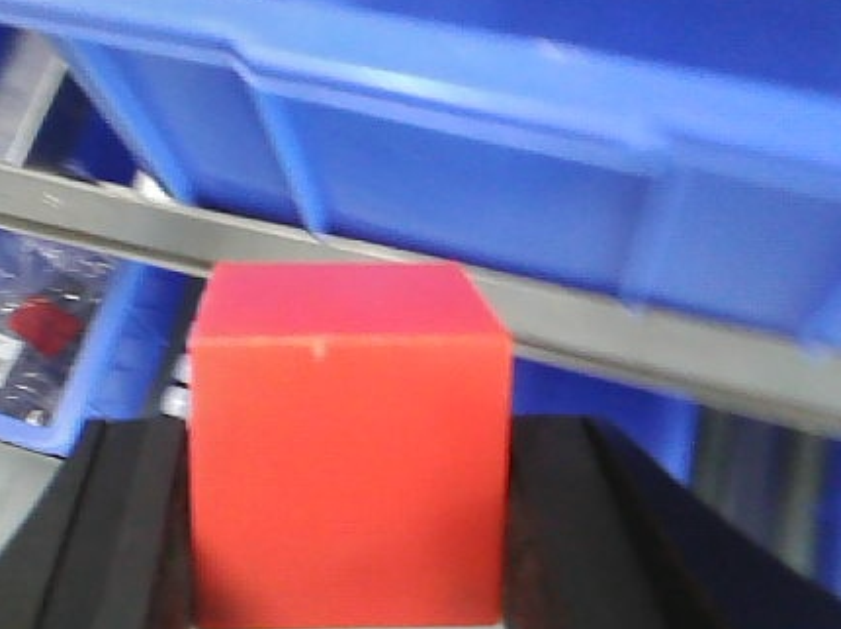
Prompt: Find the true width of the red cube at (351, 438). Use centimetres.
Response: My estimate is 3.4 centimetres.

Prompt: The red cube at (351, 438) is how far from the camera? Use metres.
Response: Around 0.103 metres.

